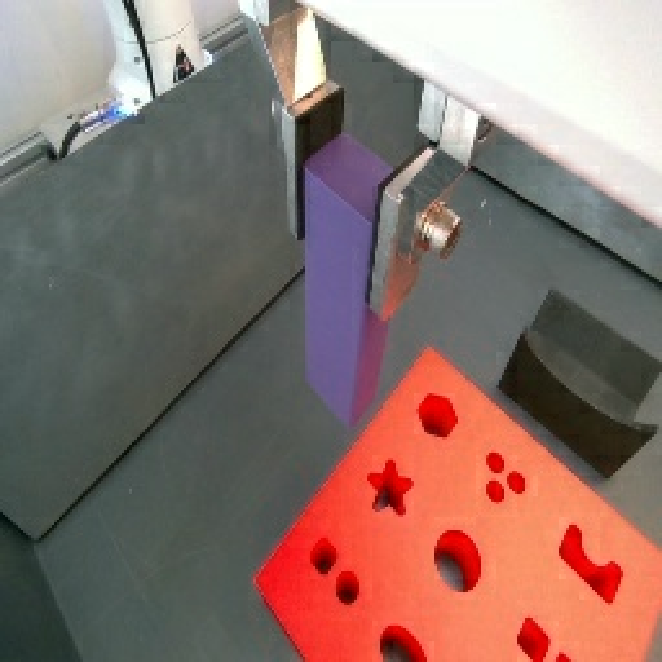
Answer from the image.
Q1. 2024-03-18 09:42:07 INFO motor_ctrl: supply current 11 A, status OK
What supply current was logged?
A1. The logged supply current was 11 A.

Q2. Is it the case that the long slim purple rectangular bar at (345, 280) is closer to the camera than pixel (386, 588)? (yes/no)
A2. yes

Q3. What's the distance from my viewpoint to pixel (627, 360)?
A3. about 41.7 centimeters

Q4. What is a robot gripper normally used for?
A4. Grasping and holding objects

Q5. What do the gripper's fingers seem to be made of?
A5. Metal

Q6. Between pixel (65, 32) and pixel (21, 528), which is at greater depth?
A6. pixel (65, 32)

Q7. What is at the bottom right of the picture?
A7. It is a red board with holes of various shapes cut into it.

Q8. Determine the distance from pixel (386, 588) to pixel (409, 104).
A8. about 48.7 centimeters

